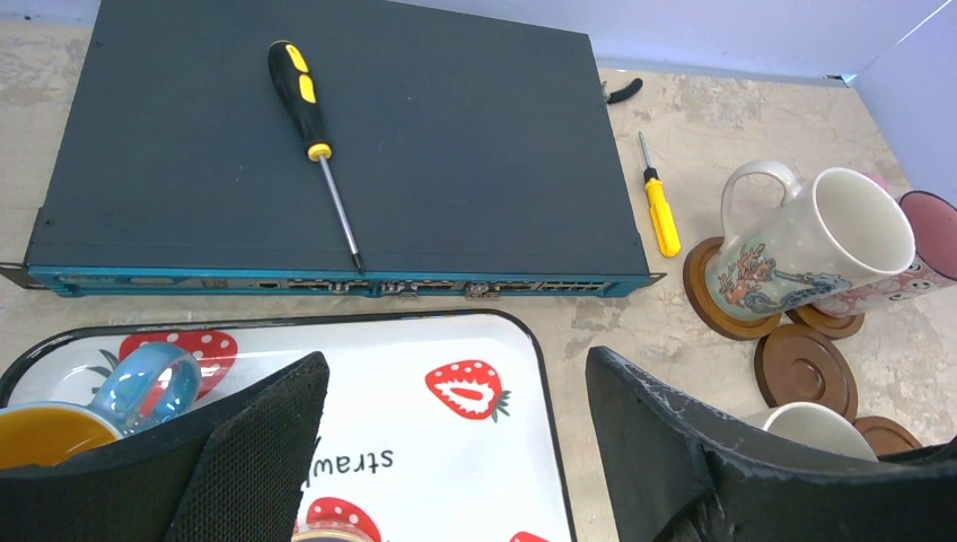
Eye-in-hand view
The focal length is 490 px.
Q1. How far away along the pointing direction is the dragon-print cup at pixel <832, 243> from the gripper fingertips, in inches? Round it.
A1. 7 inches.

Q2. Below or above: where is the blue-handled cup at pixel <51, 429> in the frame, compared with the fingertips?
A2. Below.

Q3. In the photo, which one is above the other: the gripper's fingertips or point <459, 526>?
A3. The gripper's fingertips.

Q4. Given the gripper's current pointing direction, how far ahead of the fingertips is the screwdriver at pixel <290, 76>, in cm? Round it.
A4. 28 centimeters.

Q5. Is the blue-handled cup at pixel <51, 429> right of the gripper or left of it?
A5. Left.

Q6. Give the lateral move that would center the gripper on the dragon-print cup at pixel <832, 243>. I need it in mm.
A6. 257 millimeters to the right.

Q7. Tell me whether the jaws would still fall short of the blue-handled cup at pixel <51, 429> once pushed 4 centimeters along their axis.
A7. No.

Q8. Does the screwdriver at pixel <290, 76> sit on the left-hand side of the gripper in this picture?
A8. Yes.

